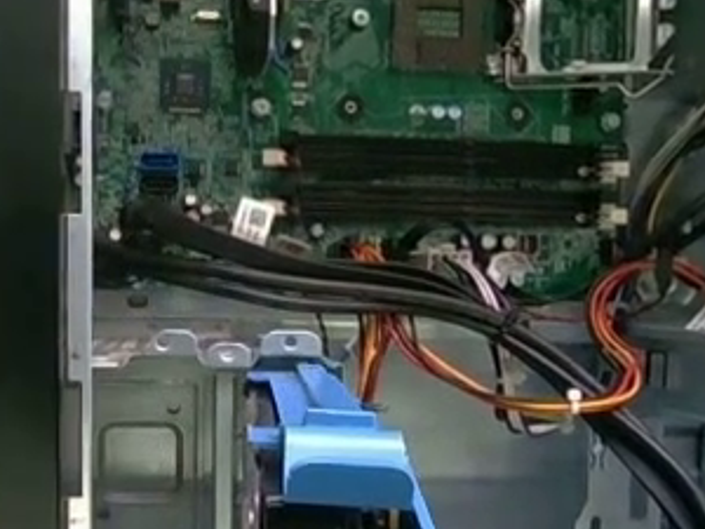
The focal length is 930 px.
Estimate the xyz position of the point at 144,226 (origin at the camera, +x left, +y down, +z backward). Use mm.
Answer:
(81, -14, -358)

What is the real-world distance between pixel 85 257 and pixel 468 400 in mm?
244

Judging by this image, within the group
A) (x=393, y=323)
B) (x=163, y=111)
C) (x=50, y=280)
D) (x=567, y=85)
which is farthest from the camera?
(x=567, y=85)

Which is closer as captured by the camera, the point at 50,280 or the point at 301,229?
the point at 50,280

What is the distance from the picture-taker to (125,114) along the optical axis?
39.6 centimetres

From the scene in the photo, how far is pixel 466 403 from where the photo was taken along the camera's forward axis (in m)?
0.44

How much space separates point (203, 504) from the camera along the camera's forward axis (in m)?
0.41

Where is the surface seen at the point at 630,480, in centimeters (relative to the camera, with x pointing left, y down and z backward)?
(-11.6, 9.1, -39.1)

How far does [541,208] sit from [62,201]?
246mm

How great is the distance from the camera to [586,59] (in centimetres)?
43.5

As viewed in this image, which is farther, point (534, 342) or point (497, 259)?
point (497, 259)

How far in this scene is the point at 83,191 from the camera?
0.797ft

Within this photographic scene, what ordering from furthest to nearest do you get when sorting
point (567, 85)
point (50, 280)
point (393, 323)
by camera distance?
point (567, 85) → point (393, 323) → point (50, 280)

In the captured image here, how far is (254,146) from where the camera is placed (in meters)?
0.41

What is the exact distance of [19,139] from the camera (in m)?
0.24

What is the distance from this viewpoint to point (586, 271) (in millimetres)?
436

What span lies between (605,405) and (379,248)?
0.12m

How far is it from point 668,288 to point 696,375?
5.1 centimetres

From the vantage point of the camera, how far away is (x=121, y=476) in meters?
0.41

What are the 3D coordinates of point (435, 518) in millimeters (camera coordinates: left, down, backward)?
(-39, 121, -437)

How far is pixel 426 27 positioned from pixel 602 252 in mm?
129

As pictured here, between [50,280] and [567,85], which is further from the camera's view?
[567,85]

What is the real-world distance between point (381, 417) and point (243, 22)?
0.19 meters
